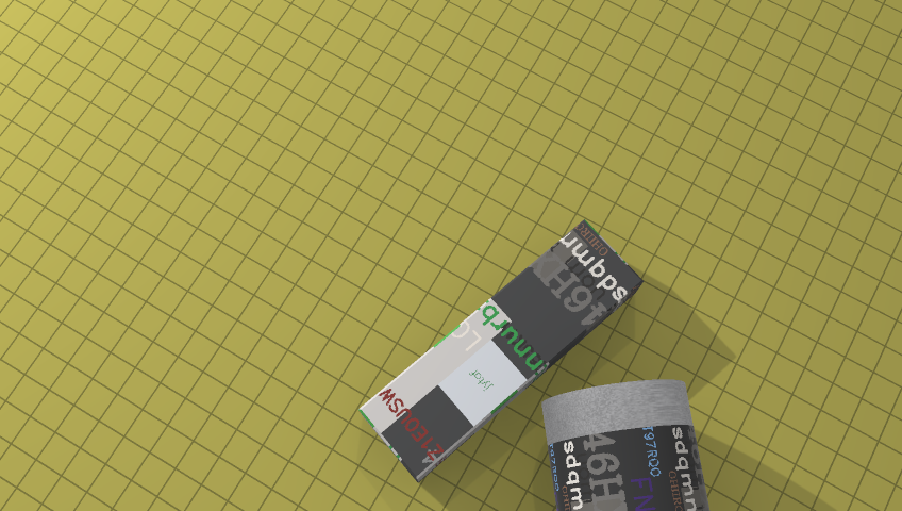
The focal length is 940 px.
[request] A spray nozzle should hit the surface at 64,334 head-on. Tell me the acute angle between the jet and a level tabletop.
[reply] Roughly 90°.
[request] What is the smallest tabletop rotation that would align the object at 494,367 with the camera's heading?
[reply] Roughly 49°.
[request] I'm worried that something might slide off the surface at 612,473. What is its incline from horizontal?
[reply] Roughly 21°.
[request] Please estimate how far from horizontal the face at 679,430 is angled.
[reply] Roughly 40°.
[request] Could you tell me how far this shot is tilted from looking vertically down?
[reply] Roughly 17°.
